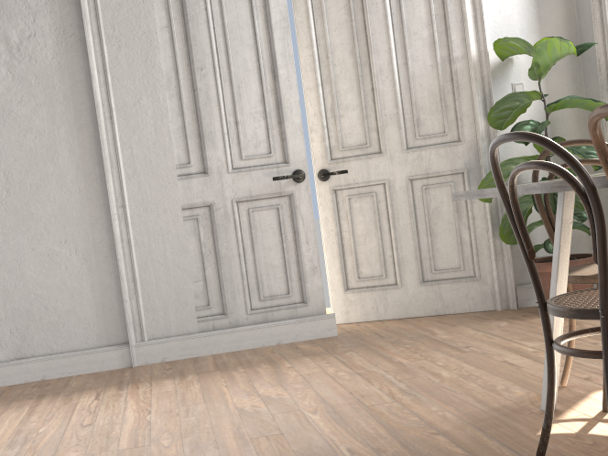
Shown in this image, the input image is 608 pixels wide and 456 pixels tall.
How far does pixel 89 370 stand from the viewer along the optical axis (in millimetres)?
4646

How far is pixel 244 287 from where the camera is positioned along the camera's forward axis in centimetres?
486

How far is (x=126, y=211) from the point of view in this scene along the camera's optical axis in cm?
470

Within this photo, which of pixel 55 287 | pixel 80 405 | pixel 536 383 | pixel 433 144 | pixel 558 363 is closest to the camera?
pixel 558 363

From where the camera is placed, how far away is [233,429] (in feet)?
9.94

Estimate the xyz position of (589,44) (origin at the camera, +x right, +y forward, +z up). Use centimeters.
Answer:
(150, 444, 97)

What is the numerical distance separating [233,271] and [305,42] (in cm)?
159

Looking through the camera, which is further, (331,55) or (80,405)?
(331,55)

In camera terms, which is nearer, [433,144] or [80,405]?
[80,405]

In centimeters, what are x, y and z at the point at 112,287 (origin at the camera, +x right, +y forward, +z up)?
(-113, 470, -35)

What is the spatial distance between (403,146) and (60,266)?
88.2 inches

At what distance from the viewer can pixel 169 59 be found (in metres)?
4.80

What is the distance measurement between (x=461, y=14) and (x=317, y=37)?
0.91 meters

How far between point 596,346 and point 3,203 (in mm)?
3236

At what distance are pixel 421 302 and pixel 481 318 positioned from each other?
1.46 ft

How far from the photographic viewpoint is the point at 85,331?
467 cm

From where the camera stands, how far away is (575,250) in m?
5.22

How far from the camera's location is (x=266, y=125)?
491 cm

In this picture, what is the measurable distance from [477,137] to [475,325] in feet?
3.90

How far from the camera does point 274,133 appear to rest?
491 centimetres

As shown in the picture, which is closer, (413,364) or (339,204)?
(413,364)

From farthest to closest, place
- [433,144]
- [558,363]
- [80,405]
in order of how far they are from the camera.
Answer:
[433,144], [80,405], [558,363]

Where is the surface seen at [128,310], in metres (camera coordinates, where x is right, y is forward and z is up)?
(-1.03, 4.68, -0.48)
